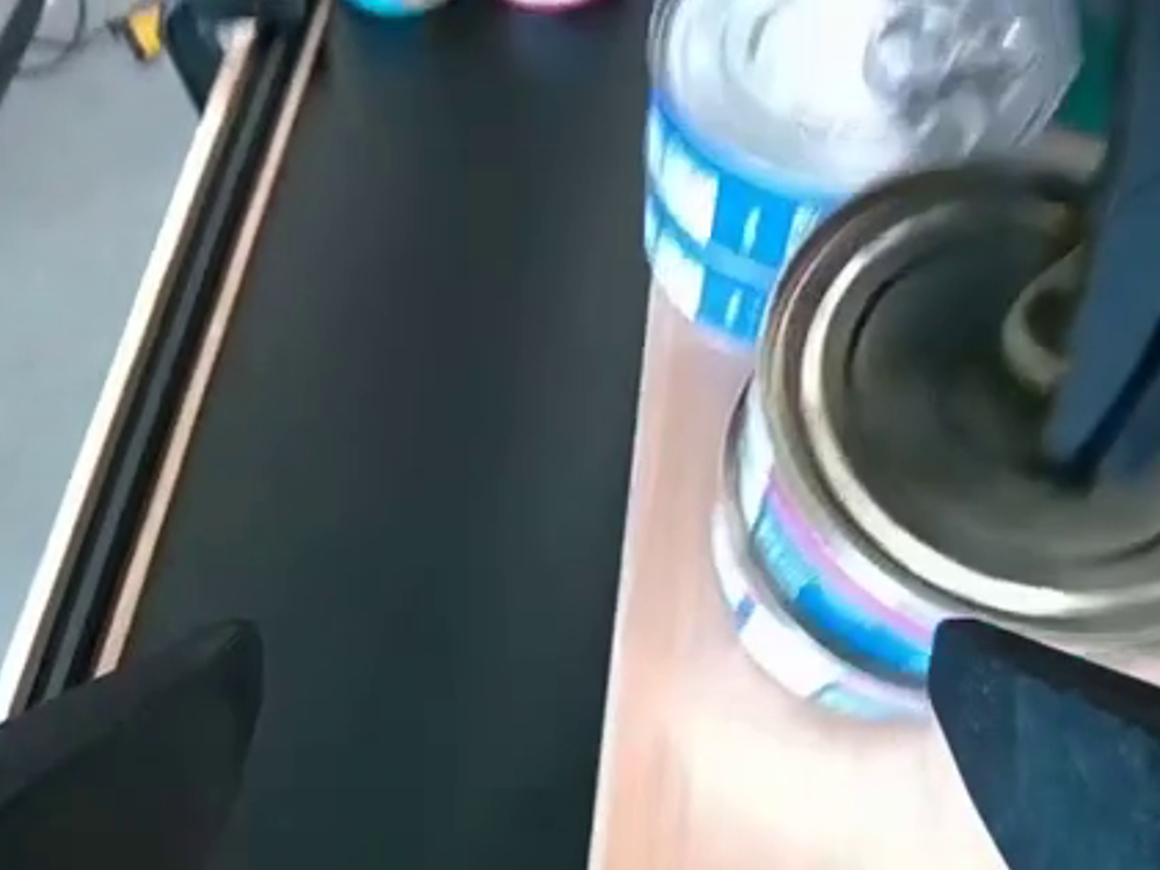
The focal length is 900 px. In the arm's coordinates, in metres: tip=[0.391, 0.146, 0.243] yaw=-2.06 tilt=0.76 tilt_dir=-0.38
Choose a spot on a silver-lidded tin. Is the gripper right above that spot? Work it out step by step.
Silver-lidded tin: pixel (938, 527)
Going straight down, the gripper lands at: (616, 758)
Gap right in the image ≈ 0.049 m
Gap up in the image ≈ 0.021 m
Image right, in the arm's axes = (cos(yaw), sin(yaw)) = (cos(-2.06), sin(-2.06)) = (-0.470, -0.883)
Image up, in the arm's axes = (-sin(yaw), cos(yaw)) = (0.883, -0.470)
Move = gap right × image right + gap up × image up = 0.049 × (-0.470, -0.883) + 0.021 × (0.883, -0.470) = (-0.004, -0.053) m
Goal = tip + move = (0.391, 0.146) + (-0.004, -0.053) = (0.387, 0.093) m
Length of the move = √((-0.004)² + (-0.053)²) = 0.053 m
Lined up (within 0.02 m)? 0.053 ≥ 0.02, so no
